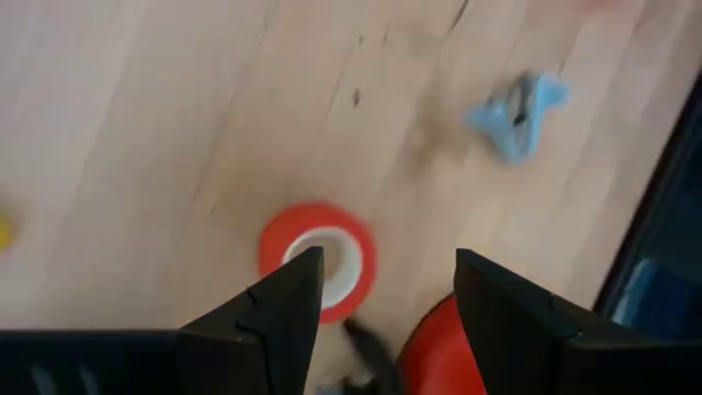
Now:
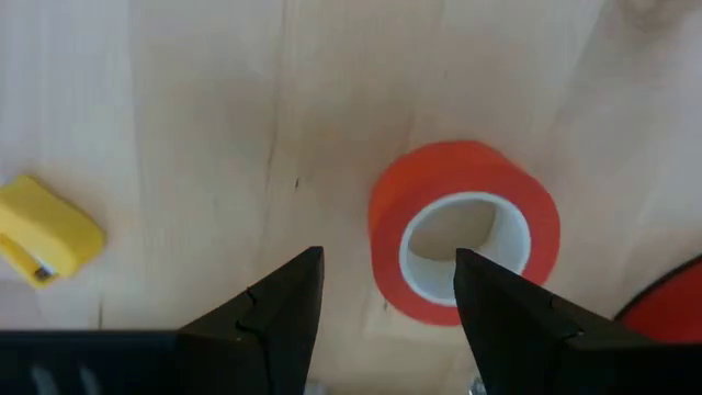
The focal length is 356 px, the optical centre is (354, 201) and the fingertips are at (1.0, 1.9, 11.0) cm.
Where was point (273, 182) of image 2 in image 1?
[195, 206]
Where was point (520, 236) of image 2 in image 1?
[353, 268]
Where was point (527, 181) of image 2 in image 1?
[363, 229]
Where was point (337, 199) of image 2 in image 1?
[238, 226]
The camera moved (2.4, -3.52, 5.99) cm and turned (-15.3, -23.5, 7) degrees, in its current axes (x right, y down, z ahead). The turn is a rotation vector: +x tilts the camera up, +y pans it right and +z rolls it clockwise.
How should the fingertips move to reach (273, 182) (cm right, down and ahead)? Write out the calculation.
In image 1: (195, 206)
Lens distortion: small
With the camera's turn undone = (195, 206) rotated by (15.3, 23.5, -7) degrees = (345, 122)
Shift in x = 345 - 273 = 72 px
Pixels from centre = 345 - 354 = -9 px
Depth = (focal length × move right - pixels from centre × move ahead) / shift = (356 × 2.4 - (-9) × 5.99) / 72 = (854.4 - (-53.91)) / 72 = 908.31 / 72 = 12.6 cm
Right of the camera = (x - centre x) × depth / focal length = (273 - 354) × 12.6 / 356 = -2.9 cm
Down from the camera = (y - centre y) × depth / focal length = (182 - 201) × 12.6 / 356 = -0.7 cm
From the fingertips = (right, down, depth) - fingertips = (-2.9, -0.7, 12.6) - (1.0, 1.9, 11.0) = (-3.9, -2.6, 1.6) cm
Between the fingers? no
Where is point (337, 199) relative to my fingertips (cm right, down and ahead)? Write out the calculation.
In image 1: (238, 226)
Lens distortion: small
With the camera's turn undone = (238, 226) rotated by (15.3, 23.5, -7) degrees = (386, 135)
Shift in y = 135 - 199 = -64 px
Pixels from centre = 135 - 201 = -66 px
Depth = (focal length × move down - pixels from centre × move ahead) / shift = (356 × (-3.52) - (-66) × 5.99) / (-64) = (-1253.12 - (-395.34)) / (-64) = -857.78 / (-64) = 13.4 cm
Right of the camera = (x - centre x) × depth / focal length = (337 - 354) × 13.4 / 356 = -0.6 cm
Down from the camera = (y - centre y) × depth / focal length = (199 - 201) × 13.4 / 356 = -0.1 cm
From the fingertips = (right, down, depth) - fingertips = (-0.6, -0.1, 13.4) - (1.0, 1.9, 11.0) = (-1.6, -2.0, 2.4) cm
Between the fingers? no
